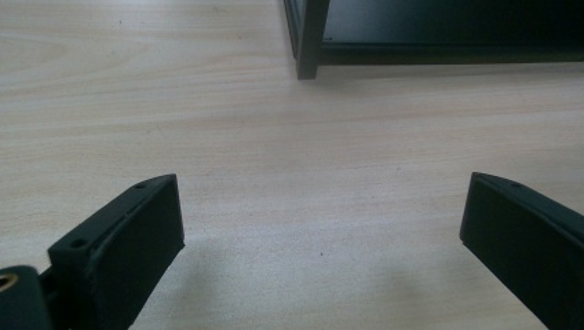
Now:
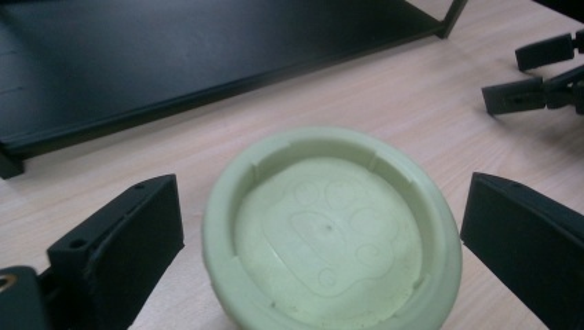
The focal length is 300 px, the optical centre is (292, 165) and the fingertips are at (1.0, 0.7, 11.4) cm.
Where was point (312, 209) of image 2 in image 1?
out of view
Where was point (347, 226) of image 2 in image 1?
out of view
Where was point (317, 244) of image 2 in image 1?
out of view
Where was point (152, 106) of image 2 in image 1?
[455, 46]
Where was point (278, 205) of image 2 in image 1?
out of view
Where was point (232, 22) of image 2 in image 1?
out of view
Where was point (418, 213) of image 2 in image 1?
out of view
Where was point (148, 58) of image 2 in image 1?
out of view
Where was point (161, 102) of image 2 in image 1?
[466, 44]
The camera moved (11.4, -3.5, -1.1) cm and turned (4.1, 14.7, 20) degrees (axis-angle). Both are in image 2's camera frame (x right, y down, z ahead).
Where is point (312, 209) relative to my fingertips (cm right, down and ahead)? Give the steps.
Match in image 1: out of view, so can't triangulate
Depth ≈ 10.4 cm
Right of the camera = (x - centre x) * depth / focal length = (312 - 292) * 10.4 / 300 = 0.7 cm
Down from the camera = (y - centre y) * depth / focal length = (209 - 165) * 10.4 / 300 = 1.5 cm
Offset = (right, down, depth) - fingertips = (0.7, 1.5, 10.4) - (1.0, 0.7, 11.4) = (-0.3, 0.8, -1.0) cm
Is that point where the fingertips would close? yes
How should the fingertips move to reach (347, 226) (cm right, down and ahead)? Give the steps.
Match in image 1: out of view, so can't triangulate
Depth ≈ 10.2 cm
Right of the camera = (x - centre x) * depth / focal length = (347 - 292) * 10.2 / 300 = 1.9 cm
Down from the camera = (y - centre y) * depth / focal length = (226 - 165) * 10.2 / 300 = 2.1 cm
Offset = (right, down, depth) - fingertips = (1.9, 2.1, 10.2) - (1.0, 0.7, 11.4) = (0.9, 1.4, -1.2) cm
Is that point where the fingertips would close? yes
